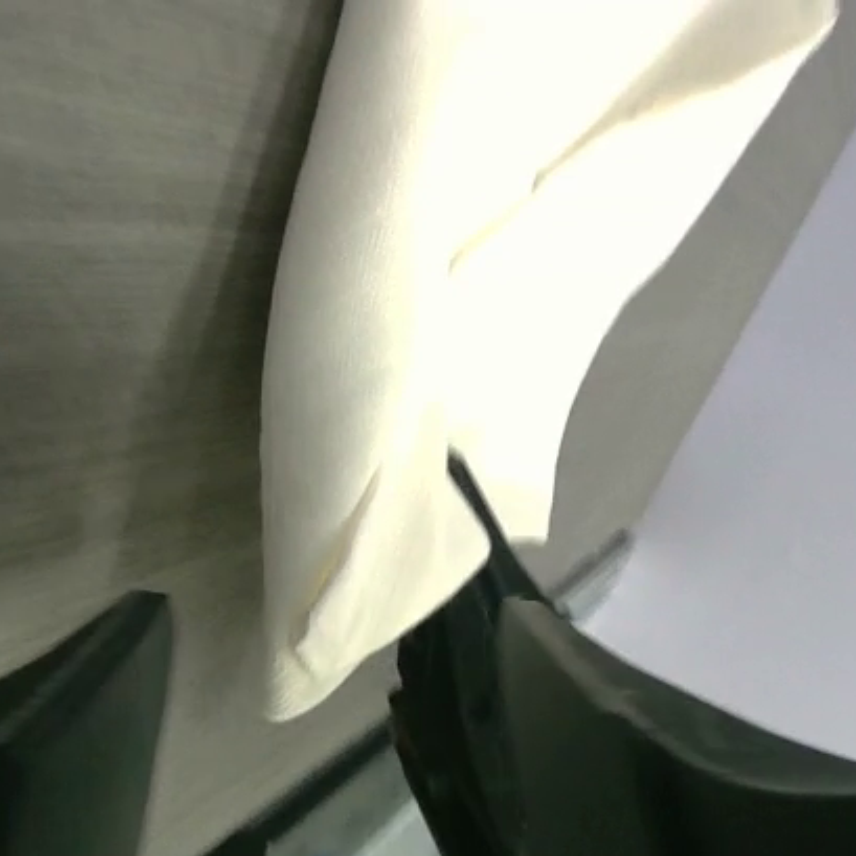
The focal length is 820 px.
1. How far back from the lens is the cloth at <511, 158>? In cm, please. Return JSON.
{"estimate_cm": 21.3}
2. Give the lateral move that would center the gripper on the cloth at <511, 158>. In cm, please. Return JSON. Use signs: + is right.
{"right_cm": 4.5}
